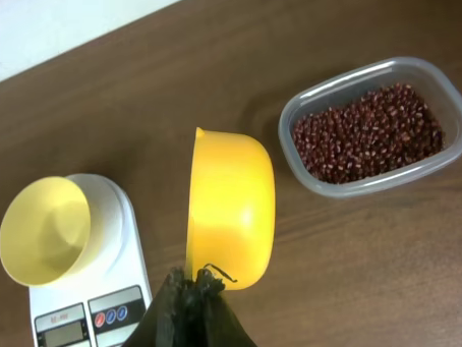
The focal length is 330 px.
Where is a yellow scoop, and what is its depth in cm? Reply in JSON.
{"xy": [46, 223], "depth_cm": 40.9}
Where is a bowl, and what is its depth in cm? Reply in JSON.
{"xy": [335, 93], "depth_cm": 34.7}
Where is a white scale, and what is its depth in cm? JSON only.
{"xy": [89, 309], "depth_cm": 37.8}
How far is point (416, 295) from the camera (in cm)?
31.5
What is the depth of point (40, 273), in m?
0.367
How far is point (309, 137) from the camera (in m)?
0.352
